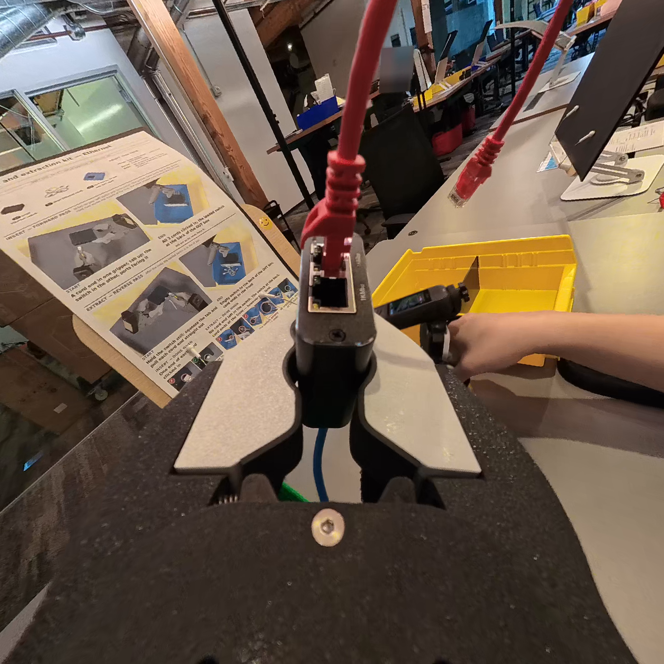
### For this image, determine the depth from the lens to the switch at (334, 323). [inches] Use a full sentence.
The distance from the camera to the switch at (334, 323) is 3.3 in.

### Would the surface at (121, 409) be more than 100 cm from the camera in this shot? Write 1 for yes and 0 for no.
1

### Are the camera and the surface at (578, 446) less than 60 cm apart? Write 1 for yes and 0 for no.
1

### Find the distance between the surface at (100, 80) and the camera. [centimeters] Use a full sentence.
In this image, the depth of the surface at (100, 80) is roughly 302.6 cm.

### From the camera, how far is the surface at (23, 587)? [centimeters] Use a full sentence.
The camera sees the surface at (23, 587) at a depth of 139.3 cm.

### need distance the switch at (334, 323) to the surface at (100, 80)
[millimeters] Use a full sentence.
As the crow flies, the switch at (334, 323) to the surface at (100, 80) is 4738 mm.

